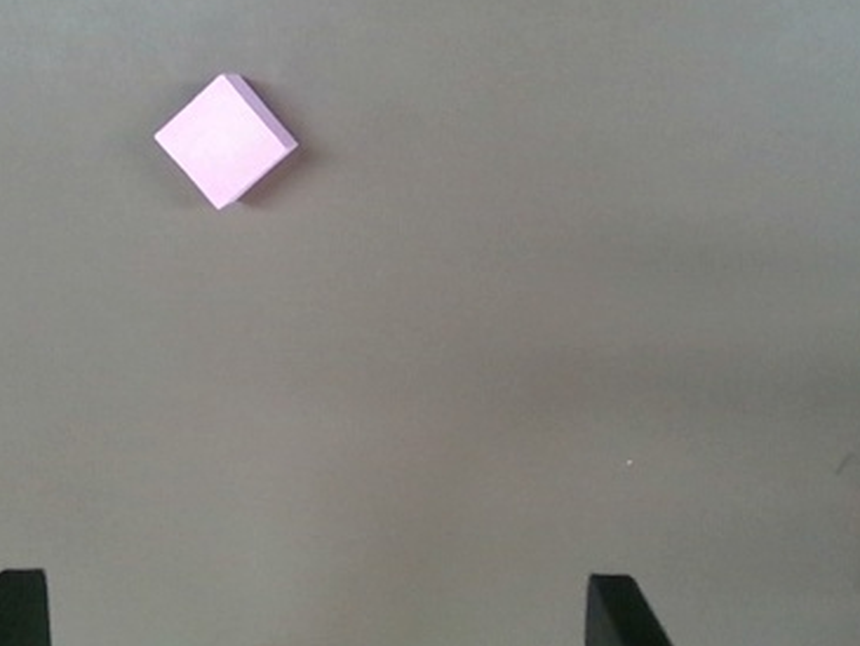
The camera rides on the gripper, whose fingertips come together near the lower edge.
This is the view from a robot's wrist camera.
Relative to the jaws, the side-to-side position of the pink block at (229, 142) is 0.081 meters left.
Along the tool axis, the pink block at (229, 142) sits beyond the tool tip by 0.418 meters.
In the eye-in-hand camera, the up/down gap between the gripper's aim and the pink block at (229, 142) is 0.114 meters up.
